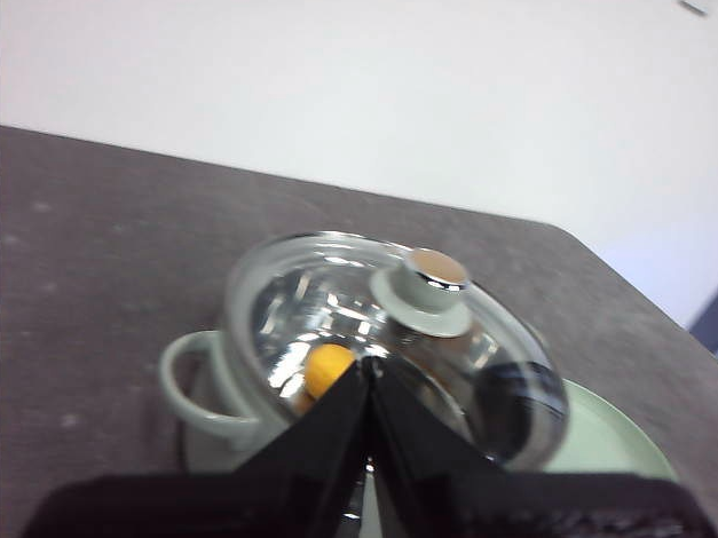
What is the depth value of the steamer seen at column 247, row 377 (centimetres)?
Answer:
~27.8cm
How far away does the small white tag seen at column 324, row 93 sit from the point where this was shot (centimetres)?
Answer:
Not found
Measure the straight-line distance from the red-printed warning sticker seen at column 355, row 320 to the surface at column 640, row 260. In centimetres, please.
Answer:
Not in this picture
What depth does the camera see the surface at column 672, row 335 at (centimetres)?
Answer:
~85.2cm
